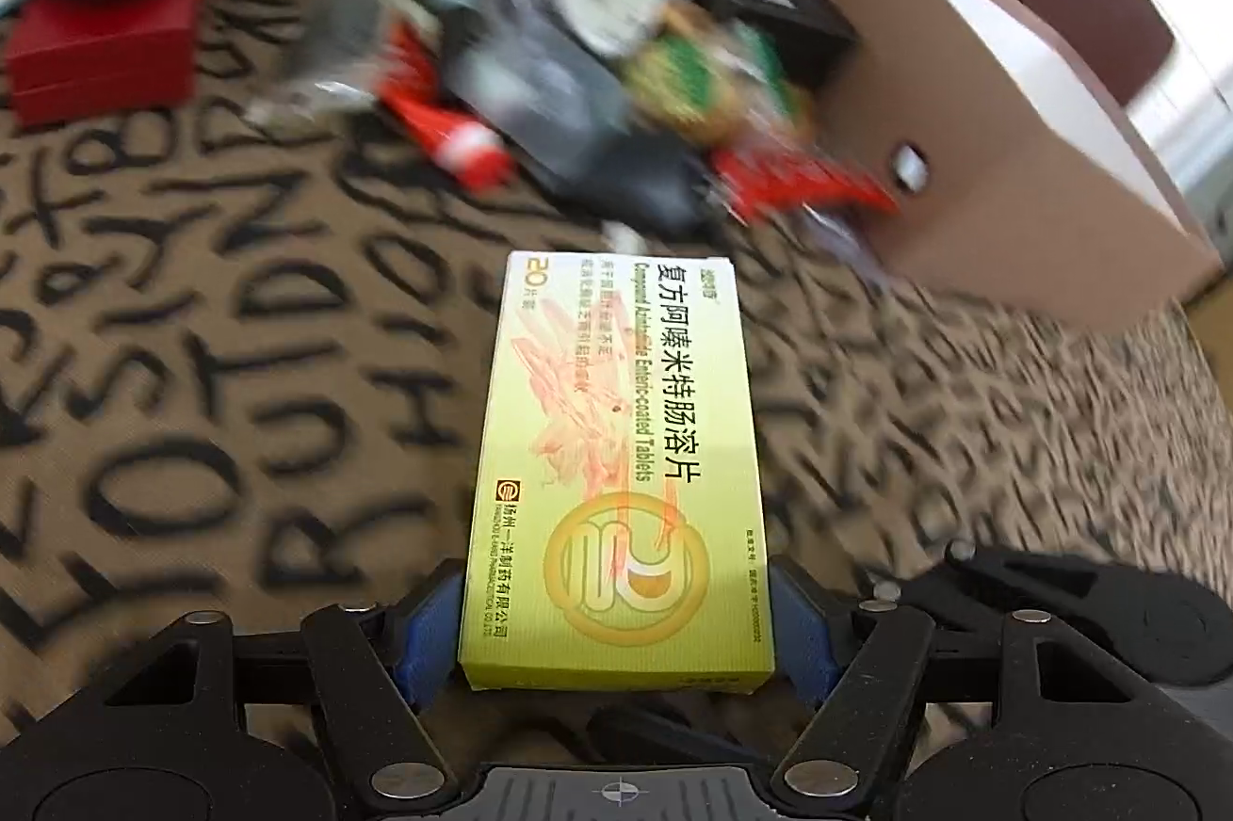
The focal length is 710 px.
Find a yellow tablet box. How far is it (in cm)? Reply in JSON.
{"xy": [624, 445], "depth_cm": 15.5}
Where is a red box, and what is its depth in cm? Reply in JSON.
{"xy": [105, 50], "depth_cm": 16.3}
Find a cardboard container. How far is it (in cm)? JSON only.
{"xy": [1010, 144], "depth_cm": 26.3}
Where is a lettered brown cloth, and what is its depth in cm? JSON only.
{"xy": [115, 426], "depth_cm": 14.2}
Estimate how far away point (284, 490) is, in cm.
15.5
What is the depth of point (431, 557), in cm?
16.2
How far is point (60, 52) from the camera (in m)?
0.15
